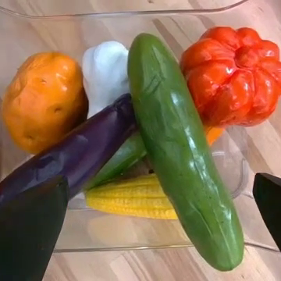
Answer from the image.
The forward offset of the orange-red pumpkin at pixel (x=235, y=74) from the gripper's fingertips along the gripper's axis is 84 mm.
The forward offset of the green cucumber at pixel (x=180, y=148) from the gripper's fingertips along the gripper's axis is 51 mm.
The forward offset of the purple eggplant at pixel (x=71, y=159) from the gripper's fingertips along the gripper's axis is 70 mm.
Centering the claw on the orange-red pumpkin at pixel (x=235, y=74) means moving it 54 mm right and 38 mm up.
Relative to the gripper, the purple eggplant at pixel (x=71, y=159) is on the left.
